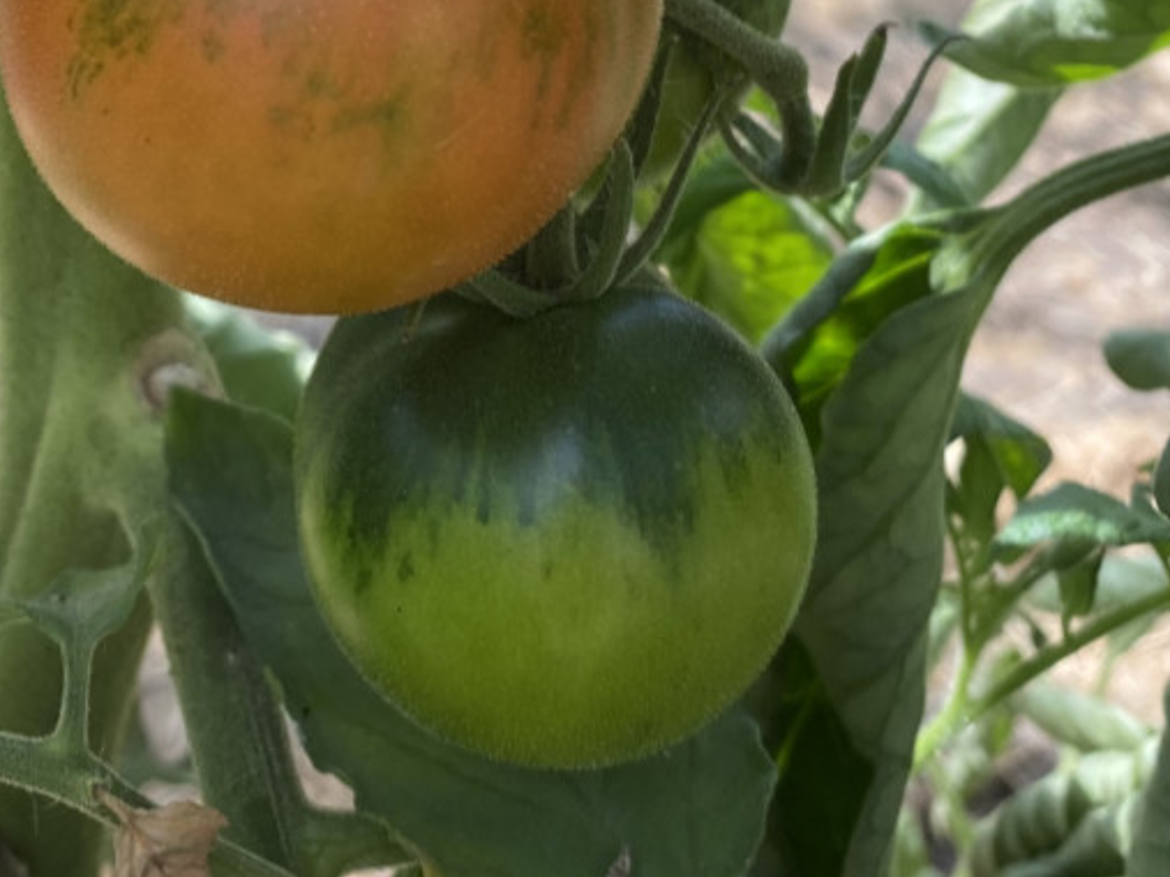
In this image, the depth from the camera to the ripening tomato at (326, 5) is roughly 32.4 centimetres.
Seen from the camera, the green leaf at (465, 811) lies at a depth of 41.2 centimetres.
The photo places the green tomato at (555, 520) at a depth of 36.7 centimetres.
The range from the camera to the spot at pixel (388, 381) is 38.5 centimetres.
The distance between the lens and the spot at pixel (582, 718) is 36.9 centimetres.
